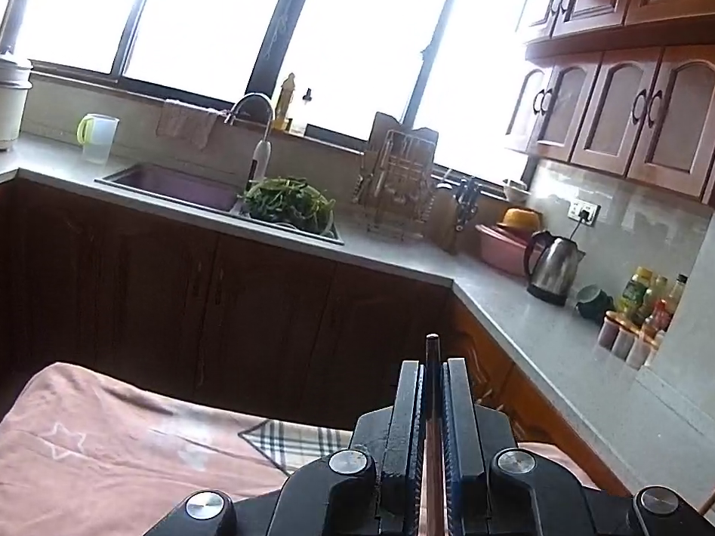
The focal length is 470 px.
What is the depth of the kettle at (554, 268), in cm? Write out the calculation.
Real size ≈ 19.5 cm
Edges: (524, 256), (574, 277)
Size in the image = √((574 − 524)² + (277 − 256)²) = 54 px
Distance from the camera = focal length × real size ÷ size in the image = 470 × 19.5 ÷ 54 = 169.7 cm
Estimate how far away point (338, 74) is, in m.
1.901
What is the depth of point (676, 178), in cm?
103.1
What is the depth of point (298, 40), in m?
1.816
